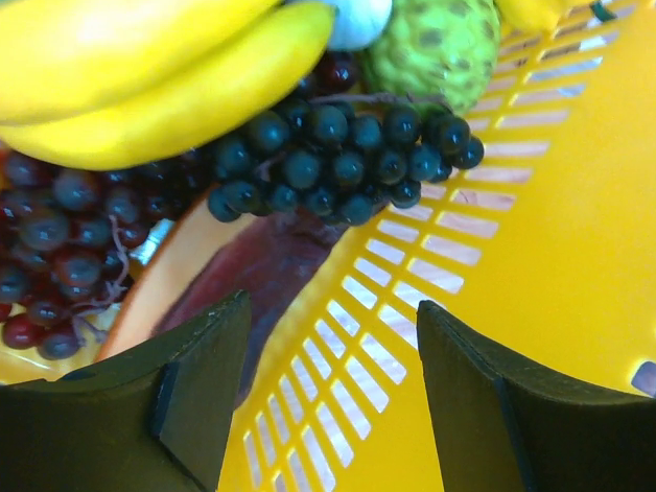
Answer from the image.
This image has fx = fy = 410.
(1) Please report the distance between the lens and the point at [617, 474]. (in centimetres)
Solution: 4.6
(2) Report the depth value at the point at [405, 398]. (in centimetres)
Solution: 17.6
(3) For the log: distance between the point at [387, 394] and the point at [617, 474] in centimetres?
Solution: 14.5
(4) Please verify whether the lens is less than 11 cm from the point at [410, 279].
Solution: No
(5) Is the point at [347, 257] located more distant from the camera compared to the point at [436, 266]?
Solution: Yes
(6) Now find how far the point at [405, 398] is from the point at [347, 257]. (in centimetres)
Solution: 10.9
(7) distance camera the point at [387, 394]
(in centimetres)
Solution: 18.5
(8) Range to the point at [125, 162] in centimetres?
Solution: 17.5
